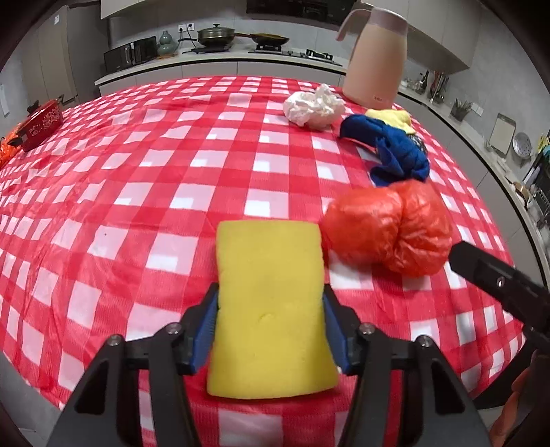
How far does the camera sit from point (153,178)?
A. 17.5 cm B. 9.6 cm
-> A
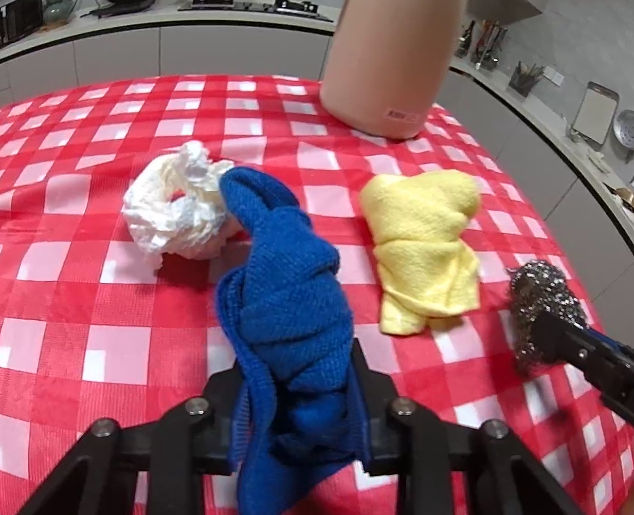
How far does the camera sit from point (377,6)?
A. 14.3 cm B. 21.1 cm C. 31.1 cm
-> B
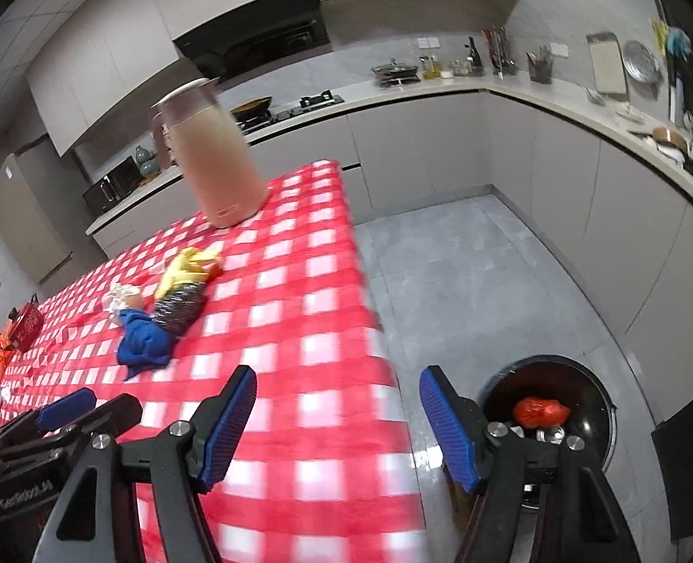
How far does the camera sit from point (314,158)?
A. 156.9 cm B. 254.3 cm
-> A
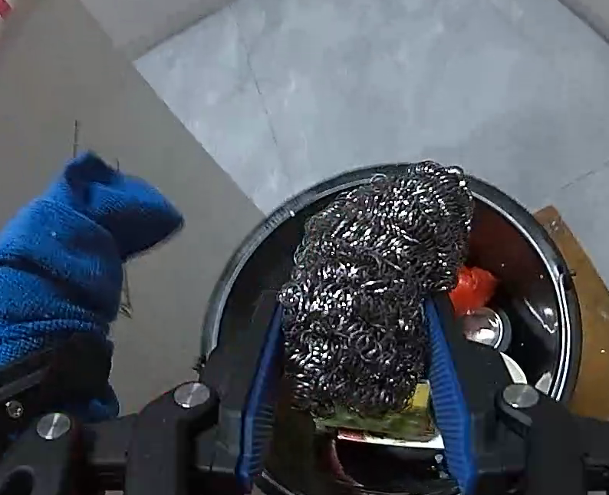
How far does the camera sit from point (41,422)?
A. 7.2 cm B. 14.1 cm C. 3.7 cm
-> A
